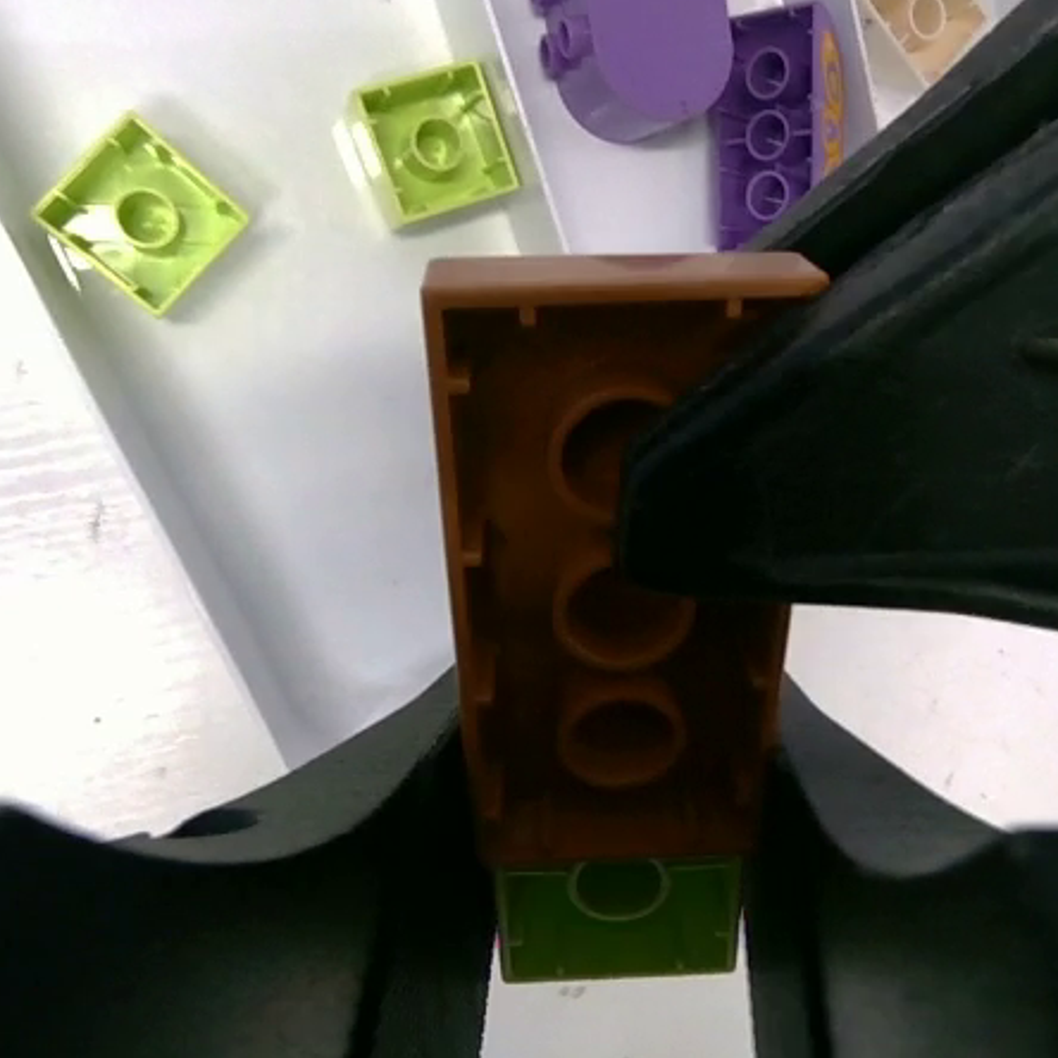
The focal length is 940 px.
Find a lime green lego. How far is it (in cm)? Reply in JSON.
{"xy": [134, 208], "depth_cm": 20.5}
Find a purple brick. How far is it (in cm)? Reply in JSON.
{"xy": [637, 27], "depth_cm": 22.9}
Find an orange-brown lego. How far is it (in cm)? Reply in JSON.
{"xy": [615, 701], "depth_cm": 10.4}
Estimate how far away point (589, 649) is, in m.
0.093
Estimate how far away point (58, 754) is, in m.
0.239
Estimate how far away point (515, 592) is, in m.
0.096
